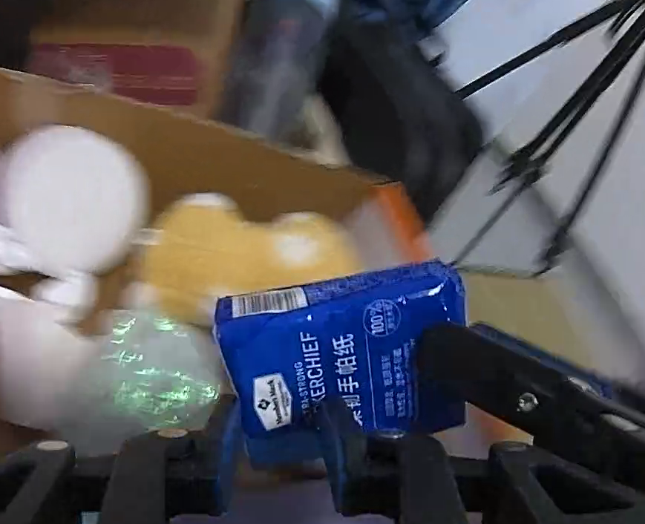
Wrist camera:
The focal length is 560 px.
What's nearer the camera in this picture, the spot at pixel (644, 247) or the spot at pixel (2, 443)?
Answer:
the spot at pixel (2, 443)
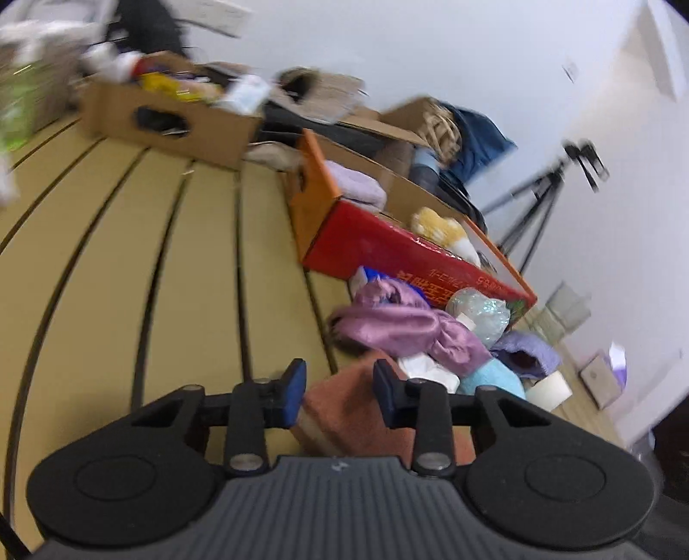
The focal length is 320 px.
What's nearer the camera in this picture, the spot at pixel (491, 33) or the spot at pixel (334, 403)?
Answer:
the spot at pixel (334, 403)
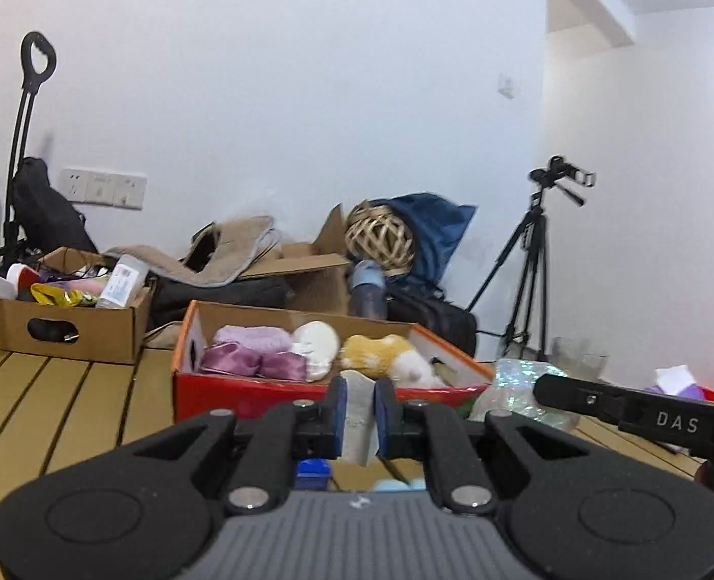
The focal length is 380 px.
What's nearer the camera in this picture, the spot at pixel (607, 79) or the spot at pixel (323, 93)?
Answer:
the spot at pixel (323, 93)
